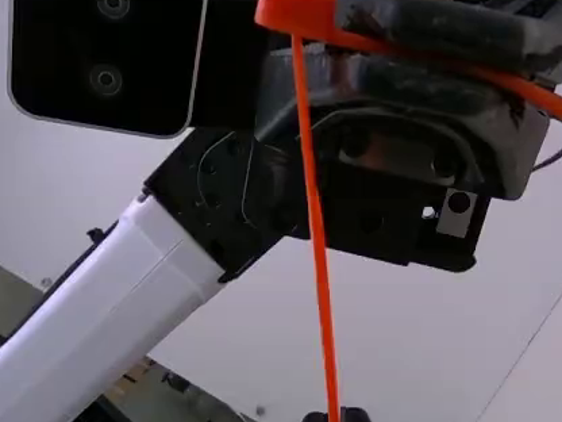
Estimate depth: the spot at pixel (462, 284). In centimetres, please.
77.2 centimetres
Estimate depth: the spot at pixel (62, 419). In centimetres, please.
29.5 centimetres
Estimate depth: the spot at pixel (257, 254). In centimetres, please.
23.5 centimetres
Estimate depth: the spot at pixel (276, 81). In centimetres, please.
12.0 centimetres
Estimate depth: the spot at pixel (442, 352). In centimetres, please.
78.1 centimetres
Estimate depth: the spot at pixel (192, 415). In centimetres, please.
200.0 centimetres
